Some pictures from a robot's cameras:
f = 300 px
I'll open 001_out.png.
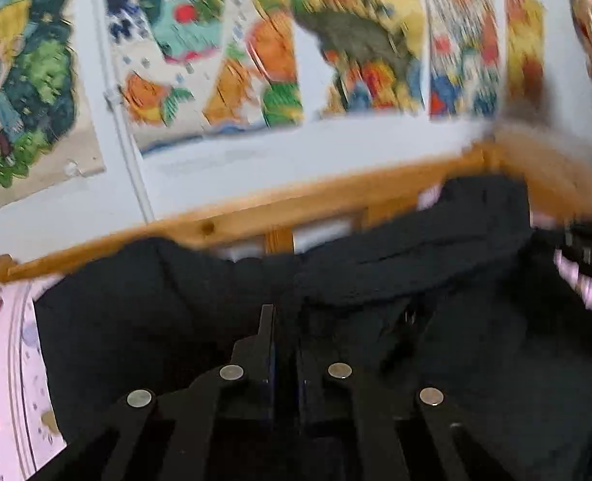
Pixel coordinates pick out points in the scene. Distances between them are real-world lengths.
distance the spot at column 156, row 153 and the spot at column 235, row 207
approximately 14.7 cm
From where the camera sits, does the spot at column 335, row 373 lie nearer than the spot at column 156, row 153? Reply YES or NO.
YES
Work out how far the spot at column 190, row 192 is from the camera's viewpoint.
approximately 44.6 cm
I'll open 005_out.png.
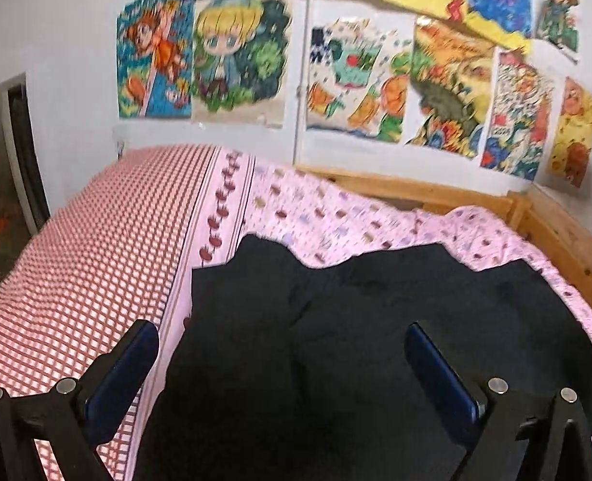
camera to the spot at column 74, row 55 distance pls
approximately 60.0 cm
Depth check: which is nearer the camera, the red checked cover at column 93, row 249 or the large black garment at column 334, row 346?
the large black garment
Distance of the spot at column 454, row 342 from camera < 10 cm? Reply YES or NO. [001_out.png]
NO
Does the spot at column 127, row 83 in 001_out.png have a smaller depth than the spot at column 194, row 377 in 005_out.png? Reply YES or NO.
NO
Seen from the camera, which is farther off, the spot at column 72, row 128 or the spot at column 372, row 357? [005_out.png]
the spot at column 72, row 128
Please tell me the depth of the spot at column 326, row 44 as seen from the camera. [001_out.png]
approximately 38.7 cm
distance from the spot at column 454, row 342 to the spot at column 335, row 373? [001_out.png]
approximately 15.2 cm
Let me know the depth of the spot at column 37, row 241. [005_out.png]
approximately 28.5 cm
